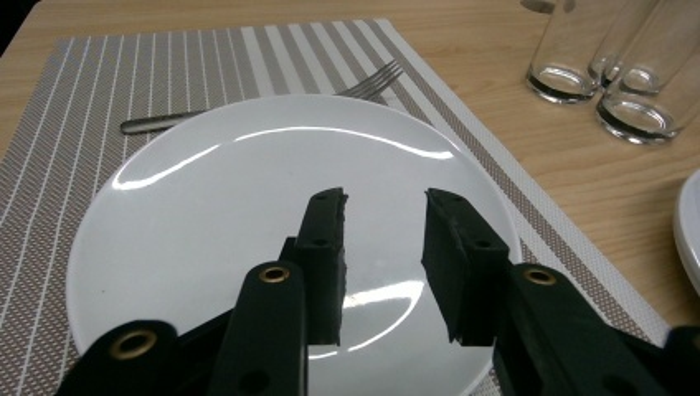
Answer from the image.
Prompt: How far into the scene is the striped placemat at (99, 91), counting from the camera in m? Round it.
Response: 0.26 m

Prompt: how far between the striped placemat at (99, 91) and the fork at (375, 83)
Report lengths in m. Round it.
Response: 0.20 m

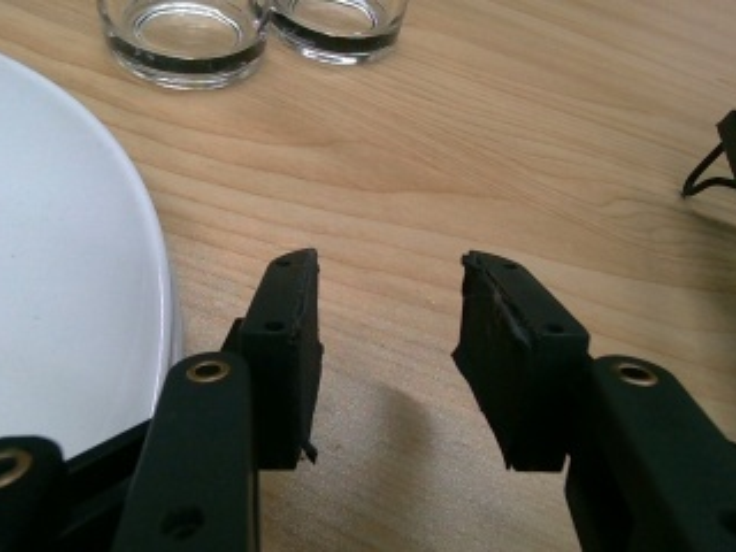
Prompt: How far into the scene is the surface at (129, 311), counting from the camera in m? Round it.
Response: 0.10 m

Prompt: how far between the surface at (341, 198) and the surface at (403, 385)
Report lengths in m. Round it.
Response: 0.06 m

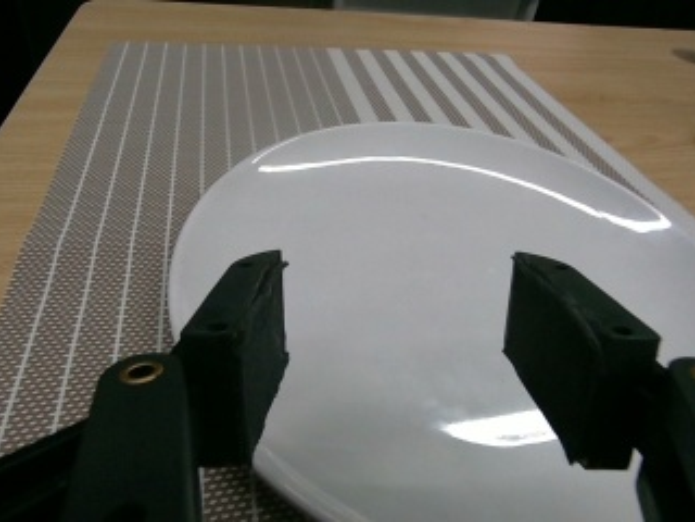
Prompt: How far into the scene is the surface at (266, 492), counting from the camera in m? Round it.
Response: 0.12 m

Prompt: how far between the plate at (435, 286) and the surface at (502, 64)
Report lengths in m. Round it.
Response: 0.28 m

